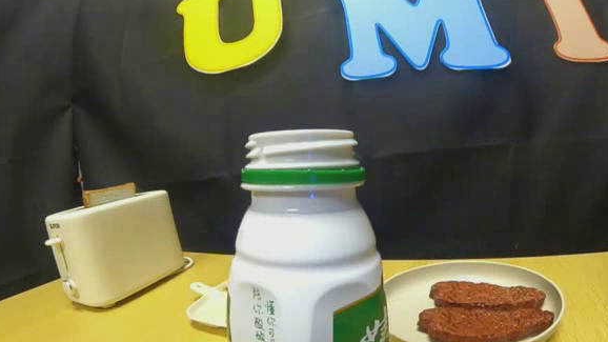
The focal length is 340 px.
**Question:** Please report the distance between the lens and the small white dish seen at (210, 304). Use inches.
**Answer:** 16.2 inches

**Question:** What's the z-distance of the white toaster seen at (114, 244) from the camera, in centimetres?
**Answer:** 50.0 centimetres

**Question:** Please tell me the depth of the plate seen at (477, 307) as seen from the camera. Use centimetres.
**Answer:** 27.5 centimetres

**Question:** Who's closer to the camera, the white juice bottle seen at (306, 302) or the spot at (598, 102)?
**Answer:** the white juice bottle seen at (306, 302)

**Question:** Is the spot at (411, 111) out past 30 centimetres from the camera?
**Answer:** yes

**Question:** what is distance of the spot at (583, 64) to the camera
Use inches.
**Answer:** 19.2 inches

